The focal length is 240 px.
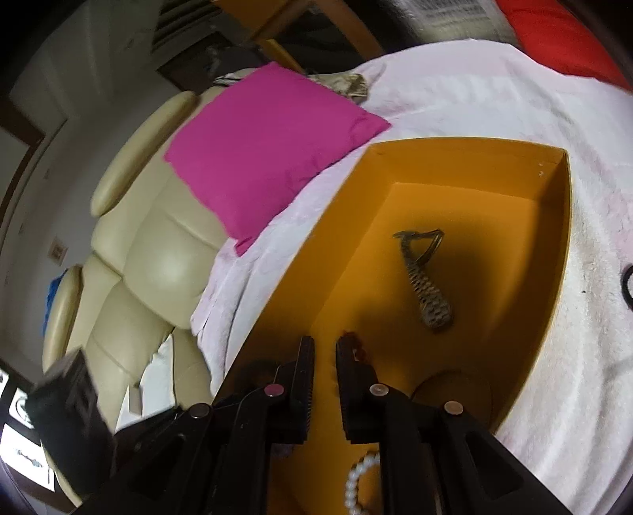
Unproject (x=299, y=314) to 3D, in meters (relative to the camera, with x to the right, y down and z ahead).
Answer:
(-0.021, 0.035, 0.239)

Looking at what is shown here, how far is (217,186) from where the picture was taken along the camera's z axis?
41.7 cm

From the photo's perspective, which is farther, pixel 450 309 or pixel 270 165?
pixel 270 165

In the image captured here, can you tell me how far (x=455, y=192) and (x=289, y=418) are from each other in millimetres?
235

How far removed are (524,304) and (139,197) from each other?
82.9 cm

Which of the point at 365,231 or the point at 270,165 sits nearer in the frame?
the point at 365,231

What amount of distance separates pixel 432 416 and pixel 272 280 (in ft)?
0.990

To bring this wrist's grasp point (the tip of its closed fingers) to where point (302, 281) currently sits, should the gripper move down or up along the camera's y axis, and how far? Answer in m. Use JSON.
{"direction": "up", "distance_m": 0.035}

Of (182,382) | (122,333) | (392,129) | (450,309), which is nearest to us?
(450,309)

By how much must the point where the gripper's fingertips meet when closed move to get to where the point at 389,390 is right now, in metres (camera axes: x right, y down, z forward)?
(0.023, 0.002, -0.053)

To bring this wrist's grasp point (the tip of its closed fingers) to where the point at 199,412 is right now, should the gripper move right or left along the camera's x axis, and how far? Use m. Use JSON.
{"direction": "left", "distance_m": 0.039}

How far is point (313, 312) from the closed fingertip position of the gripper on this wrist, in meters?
0.119

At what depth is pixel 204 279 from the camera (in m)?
0.515

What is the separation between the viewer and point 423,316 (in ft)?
0.544

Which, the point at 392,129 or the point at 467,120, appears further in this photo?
the point at 392,129

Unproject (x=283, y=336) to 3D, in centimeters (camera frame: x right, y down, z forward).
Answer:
(-3.6, 5.6, 23.5)

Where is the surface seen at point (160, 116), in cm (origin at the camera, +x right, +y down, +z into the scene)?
(-50.4, -51.3, 51.3)

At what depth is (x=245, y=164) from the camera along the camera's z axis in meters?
0.401

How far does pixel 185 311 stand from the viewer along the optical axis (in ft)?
1.743

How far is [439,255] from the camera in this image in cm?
18.8

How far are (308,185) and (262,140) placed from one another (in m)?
0.129

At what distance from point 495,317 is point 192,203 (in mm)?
594

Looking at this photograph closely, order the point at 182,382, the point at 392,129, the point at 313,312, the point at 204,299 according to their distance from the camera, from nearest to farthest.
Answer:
1. the point at 313,312
2. the point at 392,129
3. the point at 182,382
4. the point at 204,299

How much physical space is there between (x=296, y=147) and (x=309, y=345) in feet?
1.266

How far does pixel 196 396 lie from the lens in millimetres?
369

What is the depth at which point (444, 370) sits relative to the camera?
0.472ft

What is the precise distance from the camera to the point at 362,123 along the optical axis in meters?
0.384
